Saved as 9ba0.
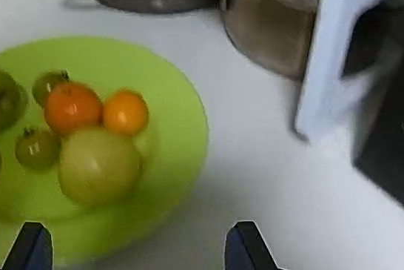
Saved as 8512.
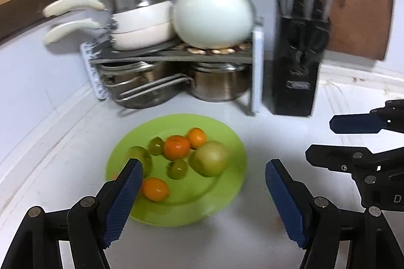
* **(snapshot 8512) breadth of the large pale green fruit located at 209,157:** 50 millimetres
